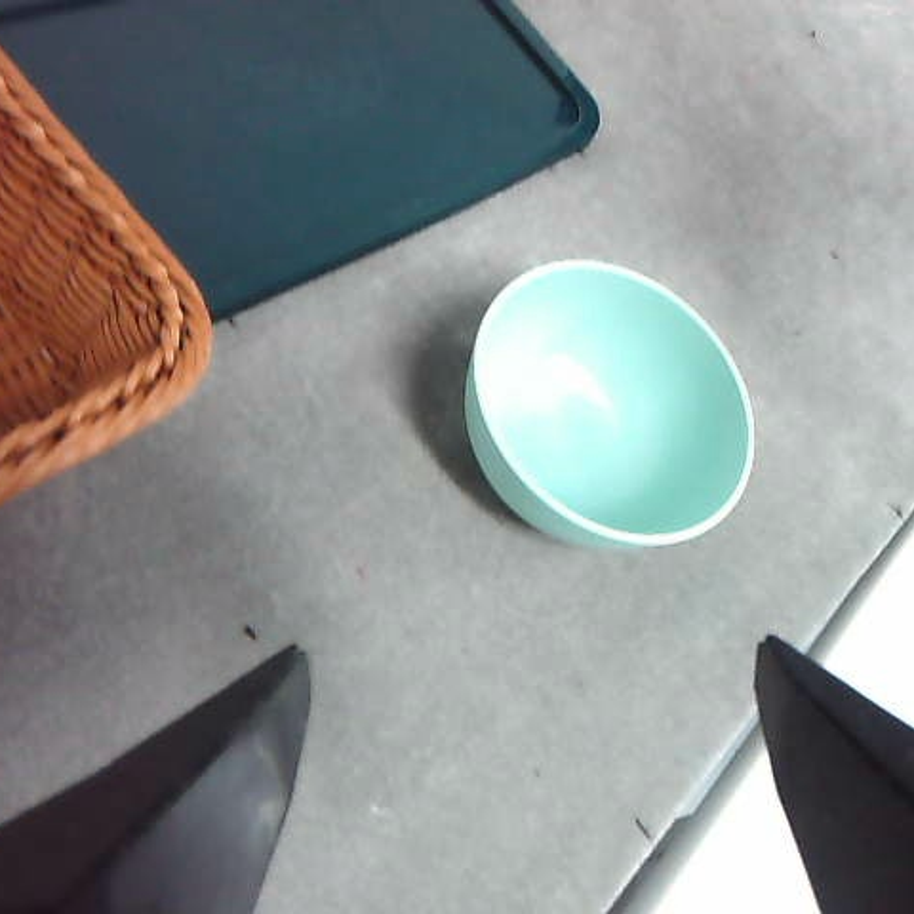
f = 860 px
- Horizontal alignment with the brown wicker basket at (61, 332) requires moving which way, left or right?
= left
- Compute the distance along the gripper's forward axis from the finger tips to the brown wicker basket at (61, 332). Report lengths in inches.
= 7.1
